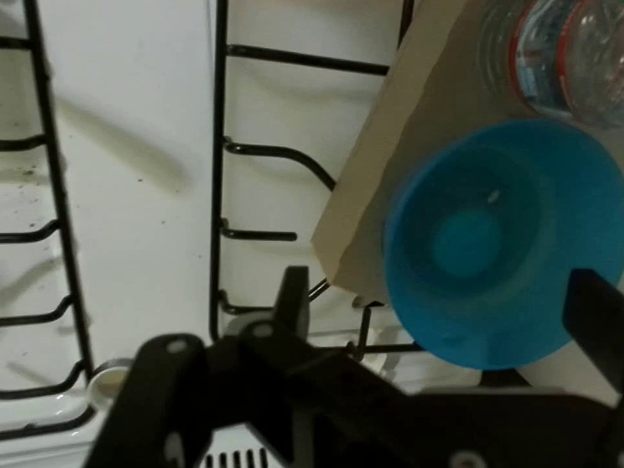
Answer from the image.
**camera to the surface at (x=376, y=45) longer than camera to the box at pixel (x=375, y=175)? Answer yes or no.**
yes

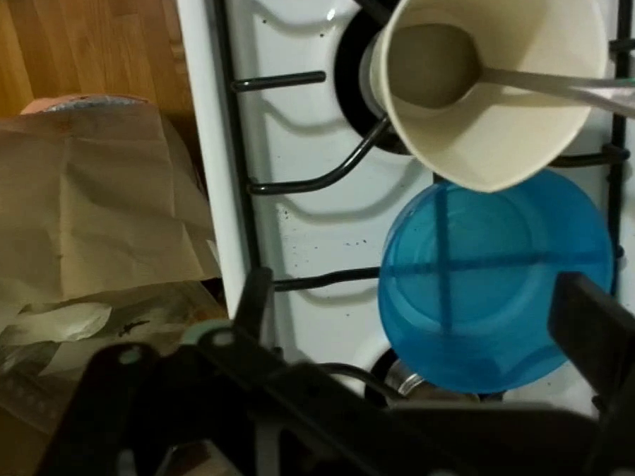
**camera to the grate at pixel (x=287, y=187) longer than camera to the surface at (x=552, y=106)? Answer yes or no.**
yes

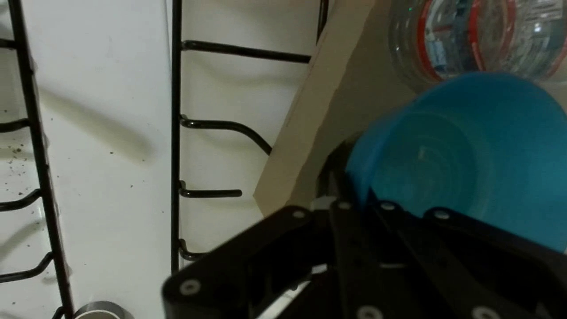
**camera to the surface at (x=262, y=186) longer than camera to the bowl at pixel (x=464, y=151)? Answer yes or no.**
yes

